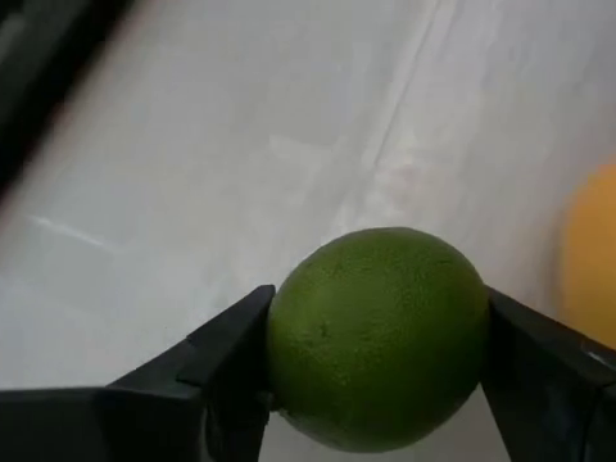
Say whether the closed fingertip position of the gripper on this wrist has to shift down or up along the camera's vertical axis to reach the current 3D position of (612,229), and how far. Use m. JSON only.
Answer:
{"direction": "up", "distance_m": 0.021}

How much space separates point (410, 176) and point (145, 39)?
5.31 inches

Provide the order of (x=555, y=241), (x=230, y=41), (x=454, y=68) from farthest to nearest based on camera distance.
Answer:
1. (x=230, y=41)
2. (x=454, y=68)
3. (x=555, y=241)

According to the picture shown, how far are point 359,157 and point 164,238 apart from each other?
8.0cm

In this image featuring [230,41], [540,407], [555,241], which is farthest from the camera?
[230,41]

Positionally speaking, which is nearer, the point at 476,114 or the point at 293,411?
the point at 293,411

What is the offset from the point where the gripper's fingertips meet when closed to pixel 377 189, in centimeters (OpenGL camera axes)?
(0.9, 3.6, -4.5)

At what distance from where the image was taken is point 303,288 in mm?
86

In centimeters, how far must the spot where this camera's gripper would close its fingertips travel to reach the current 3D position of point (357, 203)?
5.4

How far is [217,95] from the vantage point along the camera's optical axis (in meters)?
0.177

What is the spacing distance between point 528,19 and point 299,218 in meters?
0.126

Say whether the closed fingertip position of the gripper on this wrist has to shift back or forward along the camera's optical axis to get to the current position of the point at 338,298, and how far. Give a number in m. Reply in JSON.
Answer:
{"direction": "back", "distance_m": 0.028}

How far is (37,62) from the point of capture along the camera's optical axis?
0.590ft

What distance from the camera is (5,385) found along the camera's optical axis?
0.500 ft

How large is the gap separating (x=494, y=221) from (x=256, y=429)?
0.106 metres

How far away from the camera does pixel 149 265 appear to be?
6.23 inches

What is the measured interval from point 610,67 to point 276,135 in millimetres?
133

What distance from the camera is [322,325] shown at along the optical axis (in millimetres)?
79

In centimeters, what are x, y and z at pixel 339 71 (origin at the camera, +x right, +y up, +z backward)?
(1.3, 6.6, -17.2)

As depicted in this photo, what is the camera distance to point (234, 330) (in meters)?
0.079

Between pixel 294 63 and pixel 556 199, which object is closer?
pixel 556 199

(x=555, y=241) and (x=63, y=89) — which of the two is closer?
(x=555, y=241)

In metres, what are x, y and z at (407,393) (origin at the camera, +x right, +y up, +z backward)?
(0.018, -0.030, -0.075)

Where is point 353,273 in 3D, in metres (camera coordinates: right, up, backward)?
(0.009, -0.009, -0.082)

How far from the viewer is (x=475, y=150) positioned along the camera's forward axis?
15.2 centimetres

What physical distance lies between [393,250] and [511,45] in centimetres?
13.0

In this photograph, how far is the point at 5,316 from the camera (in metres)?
0.161
